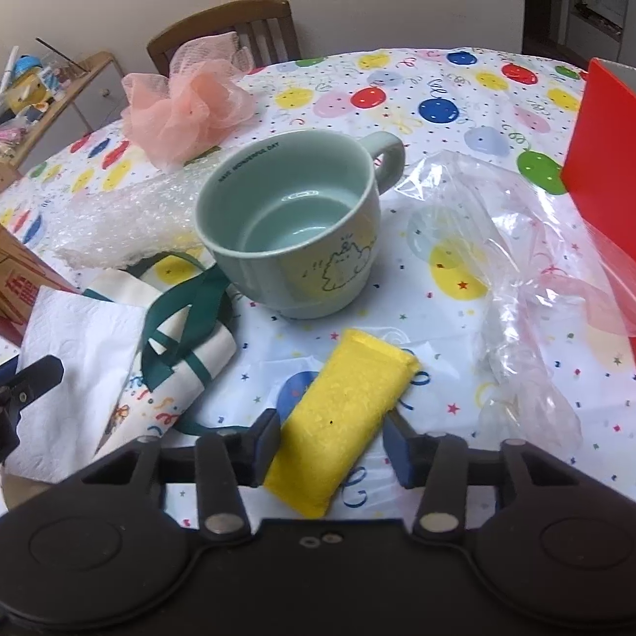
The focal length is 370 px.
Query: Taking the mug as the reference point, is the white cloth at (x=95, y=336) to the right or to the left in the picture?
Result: Left.
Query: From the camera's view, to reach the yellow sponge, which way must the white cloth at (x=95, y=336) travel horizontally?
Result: Right.
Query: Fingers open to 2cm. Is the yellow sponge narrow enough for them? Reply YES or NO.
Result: NO.
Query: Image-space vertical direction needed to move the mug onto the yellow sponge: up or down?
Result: Down.
